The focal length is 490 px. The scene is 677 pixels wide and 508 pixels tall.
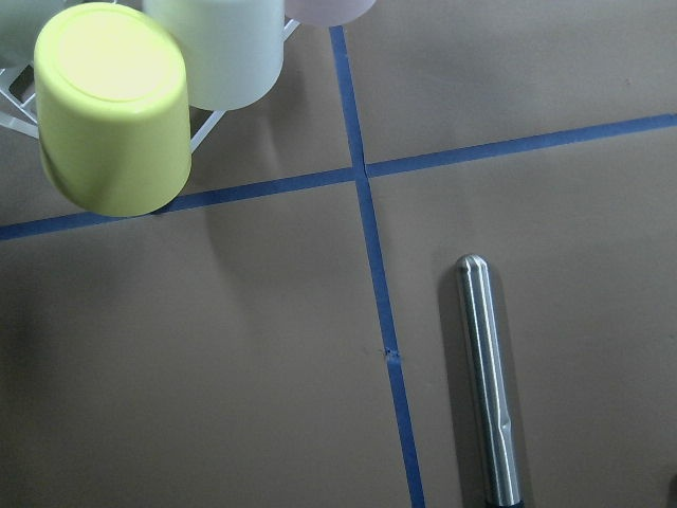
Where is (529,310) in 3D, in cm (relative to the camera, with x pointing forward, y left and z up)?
(35.6, -13.8, -3.9)

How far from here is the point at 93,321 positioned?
345mm

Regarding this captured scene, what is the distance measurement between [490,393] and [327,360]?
0.12 m

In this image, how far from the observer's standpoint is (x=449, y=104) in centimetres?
35.2

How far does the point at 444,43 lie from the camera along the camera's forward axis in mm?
352

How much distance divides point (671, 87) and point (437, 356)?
0.26 meters

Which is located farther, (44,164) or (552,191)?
(552,191)

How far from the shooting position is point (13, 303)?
1.126 feet

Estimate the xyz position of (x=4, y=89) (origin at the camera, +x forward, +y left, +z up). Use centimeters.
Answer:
(33.7, 23.1, 11.6)

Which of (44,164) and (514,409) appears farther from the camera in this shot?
(514,409)

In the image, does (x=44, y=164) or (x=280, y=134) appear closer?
(x=44, y=164)

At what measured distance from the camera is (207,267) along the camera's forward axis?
348 mm

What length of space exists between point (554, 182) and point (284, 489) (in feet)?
0.96

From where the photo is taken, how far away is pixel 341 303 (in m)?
0.35

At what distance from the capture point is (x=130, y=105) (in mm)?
195

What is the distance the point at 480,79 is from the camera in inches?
13.90

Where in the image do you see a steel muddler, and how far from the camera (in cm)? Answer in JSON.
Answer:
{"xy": [488, 381], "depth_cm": 33.8}

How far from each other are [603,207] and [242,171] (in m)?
0.26
